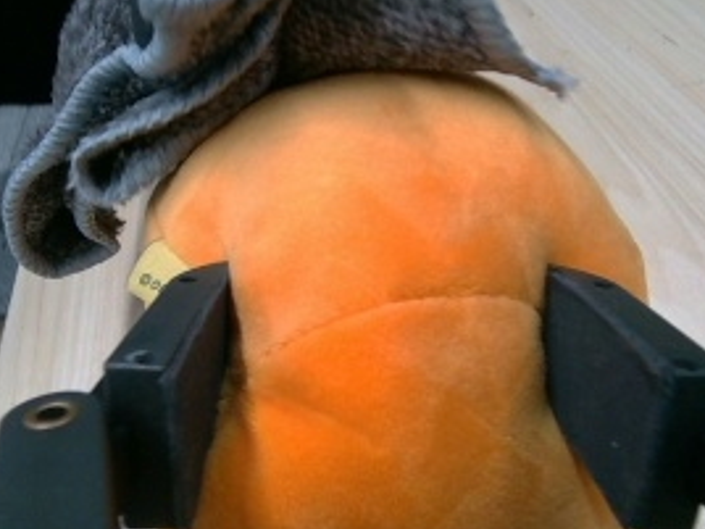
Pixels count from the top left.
Query: What's the camera depth reading for pixel (214, 453)? No need to be exact.
Result: Close to 81 mm.
Query: What's the camera depth reading for pixel (582, 475)? No need to be exact.
Result: Close to 86 mm.
Query: What's the camera depth reading for pixel (424, 380)? No need to be exact.
Result: Close to 78 mm.
Query: What's the camera depth reading for pixel (656, 403)? No need to be exact.
Result: Close to 68 mm.
Query: What's the camera depth reading for pixel (135, 503)? No need to be exact.
Result: Close to 69 mm.
